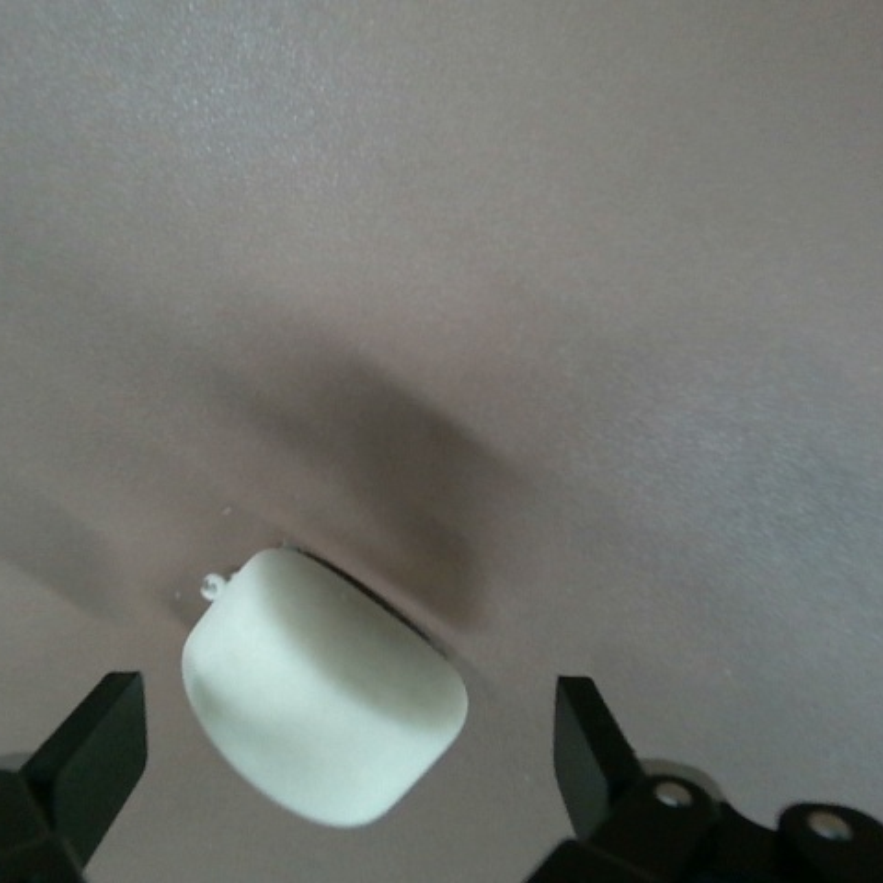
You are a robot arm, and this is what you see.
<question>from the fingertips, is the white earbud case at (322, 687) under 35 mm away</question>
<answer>yes</answer>
